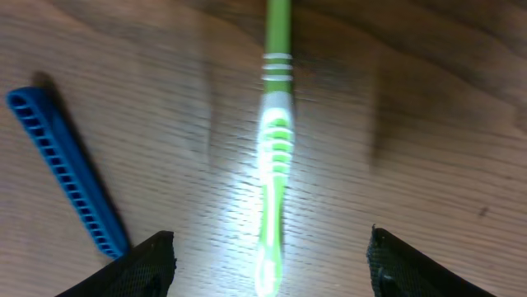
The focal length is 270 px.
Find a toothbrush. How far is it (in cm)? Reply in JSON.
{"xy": [275, 126], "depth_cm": 9.6}
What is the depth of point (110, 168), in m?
0.123
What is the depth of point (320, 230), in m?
0.131
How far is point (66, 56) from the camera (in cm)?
10.2
